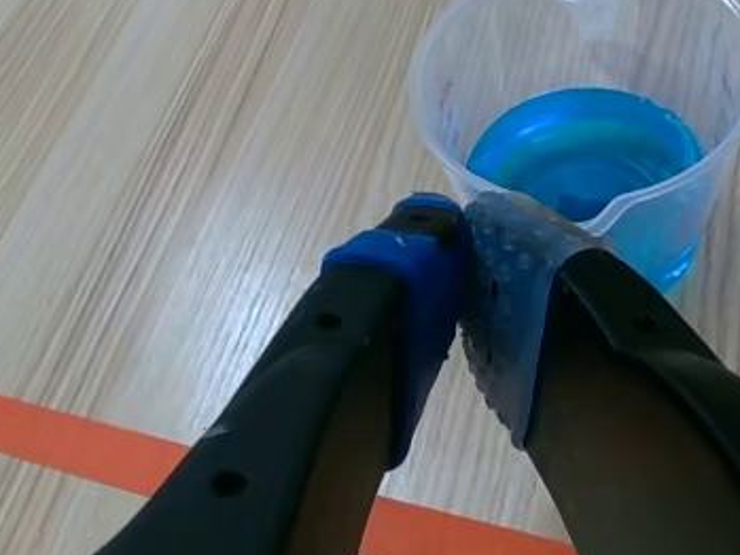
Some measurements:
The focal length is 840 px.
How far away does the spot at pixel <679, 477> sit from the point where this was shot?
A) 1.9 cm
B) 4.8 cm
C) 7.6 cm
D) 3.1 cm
C) 7.6 cm

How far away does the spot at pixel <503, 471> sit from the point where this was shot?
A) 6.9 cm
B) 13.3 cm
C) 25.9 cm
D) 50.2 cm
C) 25.9 cm

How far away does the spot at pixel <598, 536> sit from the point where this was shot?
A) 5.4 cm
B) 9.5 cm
B) 9.5 cm

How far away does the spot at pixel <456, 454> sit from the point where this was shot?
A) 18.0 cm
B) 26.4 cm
B) 26.4 cm

